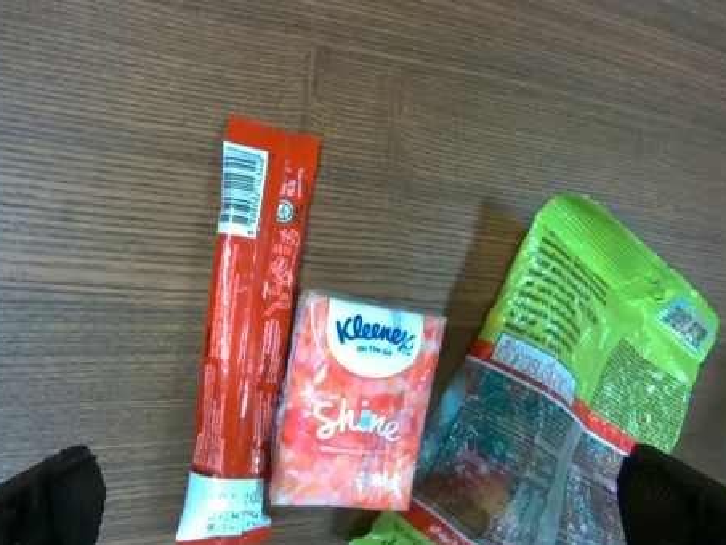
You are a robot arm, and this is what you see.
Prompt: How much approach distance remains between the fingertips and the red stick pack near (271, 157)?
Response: Approximately 0.119 m.

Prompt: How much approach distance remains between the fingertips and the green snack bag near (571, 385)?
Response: Approximately 0.110 m.

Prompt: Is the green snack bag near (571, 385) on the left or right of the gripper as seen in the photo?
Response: Right.

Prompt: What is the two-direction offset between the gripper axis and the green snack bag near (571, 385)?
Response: Right 0.089 m, down 0.062 m.

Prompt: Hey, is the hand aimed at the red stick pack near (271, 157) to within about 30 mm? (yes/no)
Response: No.

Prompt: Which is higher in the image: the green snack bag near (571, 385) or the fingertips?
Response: The green snack bag near (571, 385).

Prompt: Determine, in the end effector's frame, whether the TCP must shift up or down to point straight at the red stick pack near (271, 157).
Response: Up.

